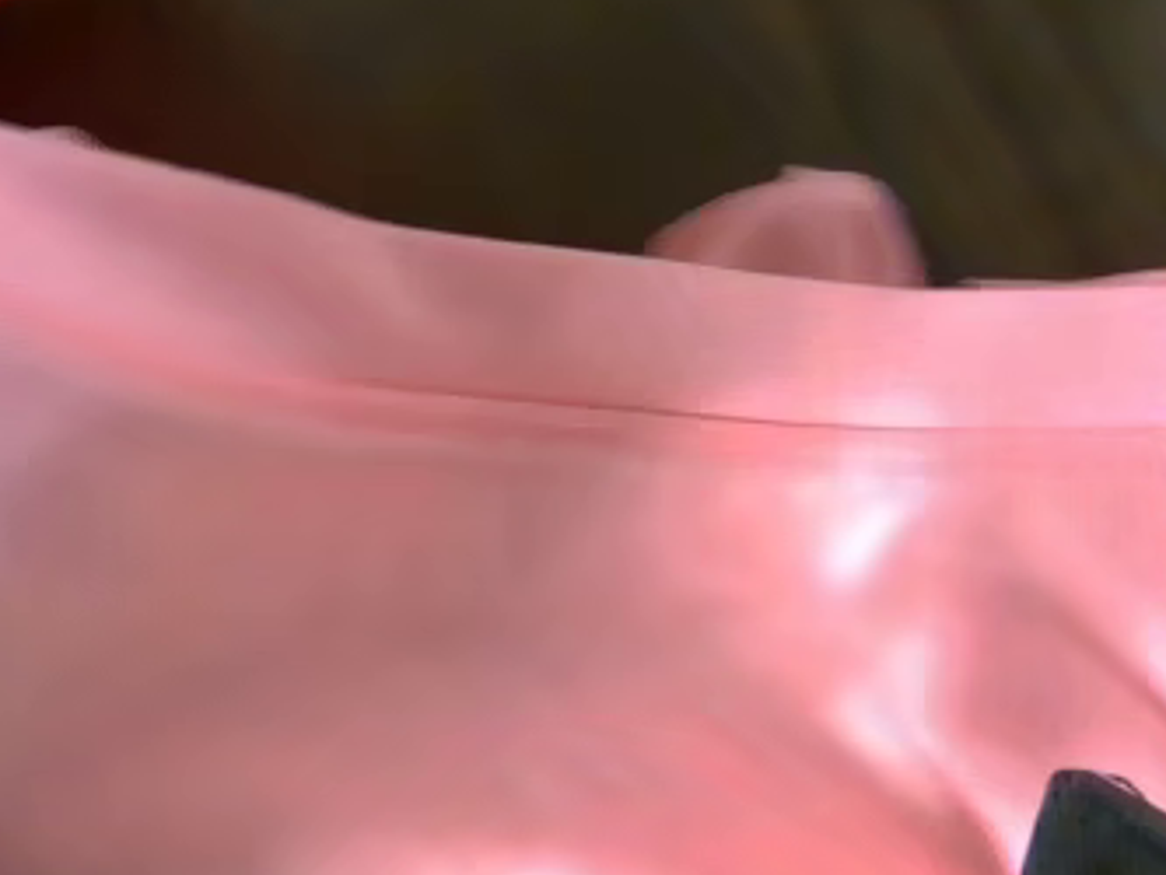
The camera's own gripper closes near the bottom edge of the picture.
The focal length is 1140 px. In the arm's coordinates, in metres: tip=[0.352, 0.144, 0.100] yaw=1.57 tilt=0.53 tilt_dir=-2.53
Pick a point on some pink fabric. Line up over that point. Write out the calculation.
Pink fabric: at (481, 624)
Spot straight below the gripper: (631, 682)
Gap right in the picture ≈ -0.021 m
Gap up in the picture ≈ 0.009 m
Picture right, in the arm's axes = (cos(yaw), sin(yaw)) = (cos(1.57), sin(1.57)) = (0.001, 1.000)
Picture up, in the arm's axes = (-sin(yaw), cos(yaw)) = (-1.000, 0.001)
Move = gap right · picture right + gap up · picture up = -0.021 · (0.001, 1.000) + 0.009 · (-1.000, 0.001) = (-0.009, -0.021) m
Goal = tip + move = (0.352, 0.144) + (-0.009, -0.021) = (0.343, 0.123) m
Length of the move = √((-0.009)² + (-0.021)²) = 0.023 m
Already lined up (within 0.02 m)? 0.023 ≥ 0.02, so no
